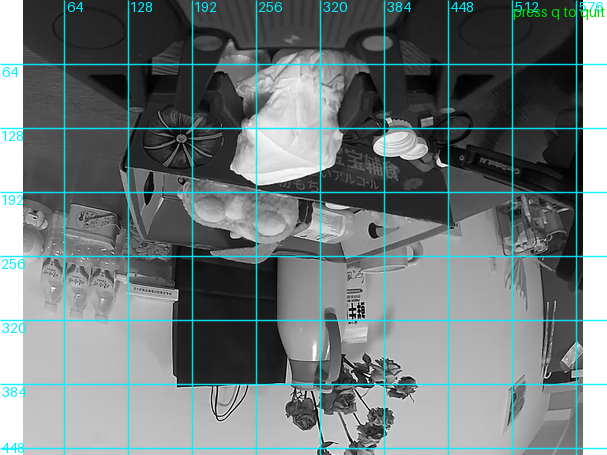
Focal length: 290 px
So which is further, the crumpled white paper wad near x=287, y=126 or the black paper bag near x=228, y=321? the black paper bag
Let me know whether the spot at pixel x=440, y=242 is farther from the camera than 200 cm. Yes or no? no
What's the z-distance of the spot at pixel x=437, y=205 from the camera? 28.9 cm
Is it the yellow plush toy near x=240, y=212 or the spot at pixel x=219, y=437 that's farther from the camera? the spot at pixel x=219, y=437
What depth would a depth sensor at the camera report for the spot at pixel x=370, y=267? 52.9 cm
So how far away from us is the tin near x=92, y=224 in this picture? 43.8 cm
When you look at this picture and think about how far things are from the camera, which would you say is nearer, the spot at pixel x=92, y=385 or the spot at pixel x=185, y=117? the spot at pixel x=185, y=117
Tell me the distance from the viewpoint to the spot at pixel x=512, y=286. 152.4 cm
